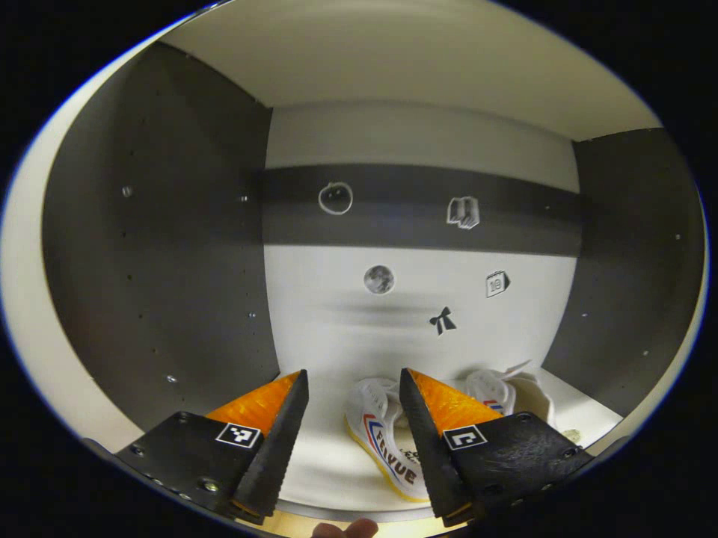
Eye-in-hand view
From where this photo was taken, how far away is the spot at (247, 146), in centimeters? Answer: 24.9 cm
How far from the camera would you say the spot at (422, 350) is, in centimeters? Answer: 35.3 cm
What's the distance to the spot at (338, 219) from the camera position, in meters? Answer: 0.315 m
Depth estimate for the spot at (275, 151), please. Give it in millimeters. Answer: 300 mm
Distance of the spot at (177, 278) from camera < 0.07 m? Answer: no
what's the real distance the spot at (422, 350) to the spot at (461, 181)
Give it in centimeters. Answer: 29.2 cm
